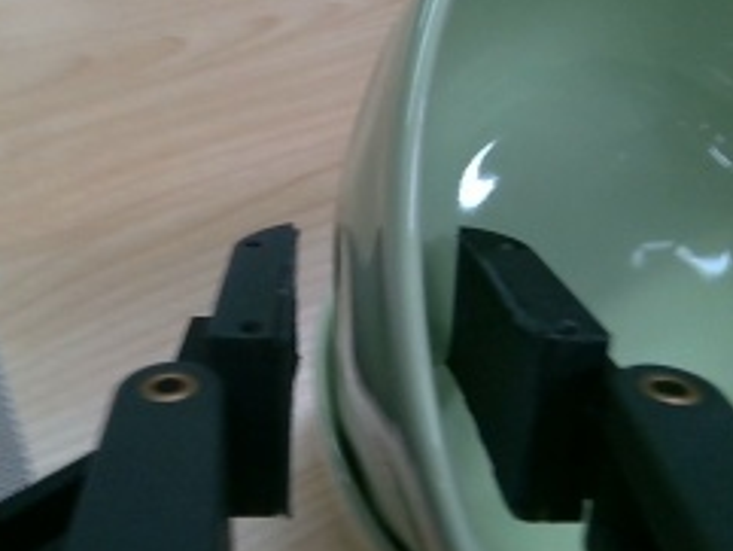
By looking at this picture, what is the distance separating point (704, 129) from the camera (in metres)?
0.16

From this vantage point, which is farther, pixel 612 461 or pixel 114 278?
pixel 114 278

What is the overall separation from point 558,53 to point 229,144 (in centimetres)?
15.4

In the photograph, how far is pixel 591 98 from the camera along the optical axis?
14.8 cm

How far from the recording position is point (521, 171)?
0.15 metres

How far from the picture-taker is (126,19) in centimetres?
28.9

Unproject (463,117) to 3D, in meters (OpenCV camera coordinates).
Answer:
(0.019, -0.031, 0.130)

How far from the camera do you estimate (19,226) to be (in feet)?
0.71

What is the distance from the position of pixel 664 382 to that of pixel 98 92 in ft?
0.82

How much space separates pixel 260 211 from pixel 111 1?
0.463ft

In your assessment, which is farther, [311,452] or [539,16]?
[311,452]

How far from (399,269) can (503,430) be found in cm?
2.5

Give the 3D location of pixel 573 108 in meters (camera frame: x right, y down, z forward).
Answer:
(0.045, -0.037, 0.147)

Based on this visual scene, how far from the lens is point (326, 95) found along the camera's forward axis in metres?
0.29

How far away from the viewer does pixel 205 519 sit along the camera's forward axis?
0.176 ft

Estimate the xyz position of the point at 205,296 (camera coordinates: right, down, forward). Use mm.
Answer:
(-54, 7, 219)

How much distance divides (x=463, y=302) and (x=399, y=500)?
29 mm

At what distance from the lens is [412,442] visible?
78 millimetres

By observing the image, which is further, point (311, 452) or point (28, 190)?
point (28, 190)

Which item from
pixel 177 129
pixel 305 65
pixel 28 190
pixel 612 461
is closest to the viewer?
pixel 612 461

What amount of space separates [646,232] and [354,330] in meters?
0.10

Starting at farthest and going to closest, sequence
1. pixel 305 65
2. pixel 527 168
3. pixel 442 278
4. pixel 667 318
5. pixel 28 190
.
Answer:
pixel 305 65
pixel 28 190
pixel 667 318
pixel 527 168
pixel 442 278

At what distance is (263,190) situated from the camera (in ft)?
0.82
